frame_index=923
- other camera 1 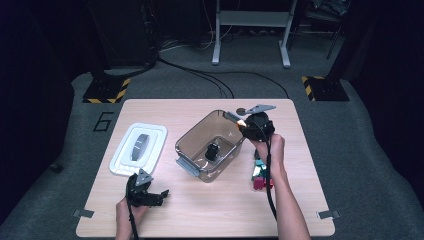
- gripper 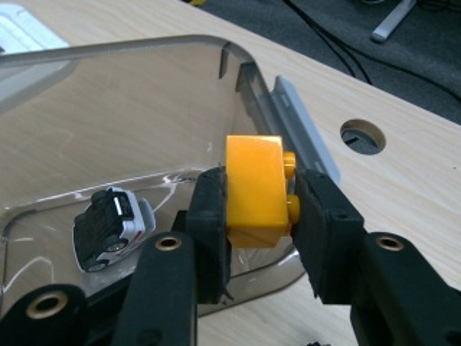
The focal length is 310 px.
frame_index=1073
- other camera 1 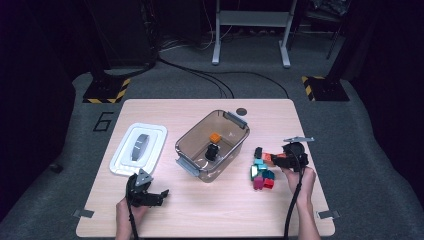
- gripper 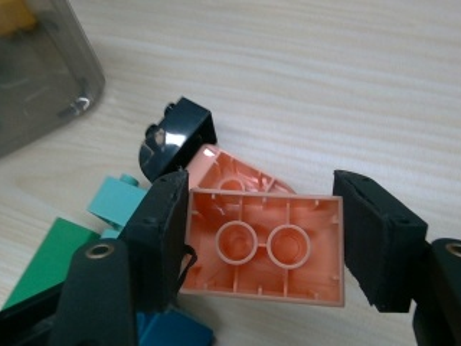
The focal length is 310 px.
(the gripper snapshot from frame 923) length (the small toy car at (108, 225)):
64 millimetres
